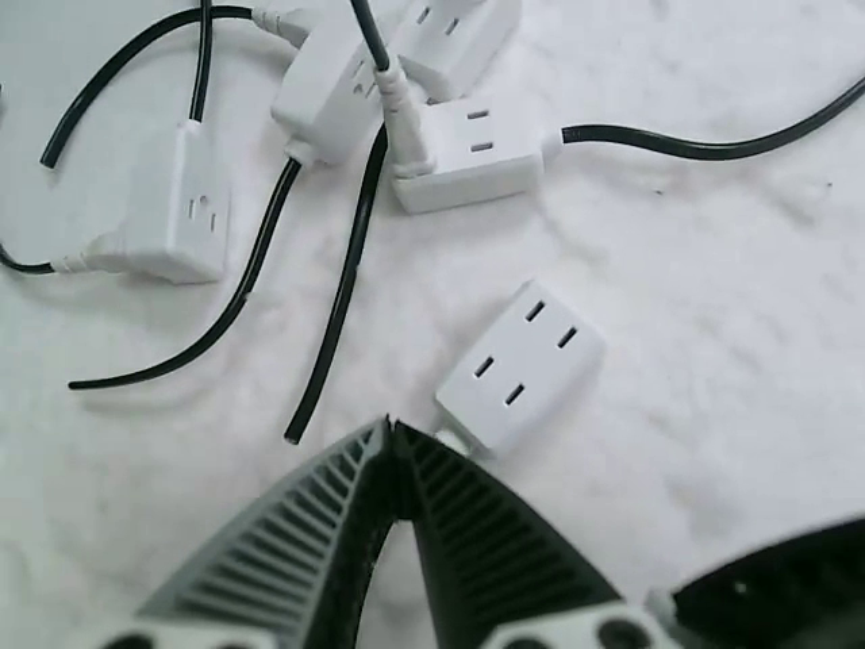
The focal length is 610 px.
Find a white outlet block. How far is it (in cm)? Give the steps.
Pixel: (521, 364)
Edge pixels: (463, 439), (573, 311)
Size in the image = sqrt((573 - 463)**2 + (439 - 311)**2) = 169 px
Real size ~ 4.8 cm
Distance = focal length * real size / size in the image = 610 * 4.8 / 169 = 17.3 cm
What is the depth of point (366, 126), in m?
0.22
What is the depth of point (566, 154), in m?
0.21
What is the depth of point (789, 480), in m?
0.17
